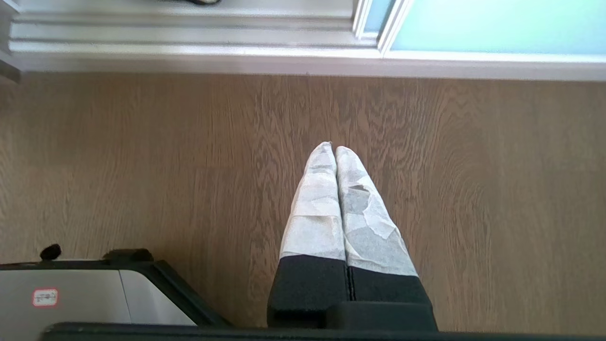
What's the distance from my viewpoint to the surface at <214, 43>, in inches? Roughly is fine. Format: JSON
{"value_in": 26}
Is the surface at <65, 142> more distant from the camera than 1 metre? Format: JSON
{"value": false}
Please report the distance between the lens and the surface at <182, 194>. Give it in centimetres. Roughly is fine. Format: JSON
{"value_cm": 67}
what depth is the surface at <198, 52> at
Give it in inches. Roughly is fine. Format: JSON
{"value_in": 25}
